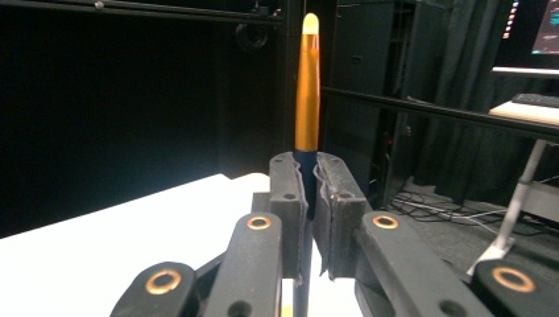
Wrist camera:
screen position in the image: (534, 32)
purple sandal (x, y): Not in the image
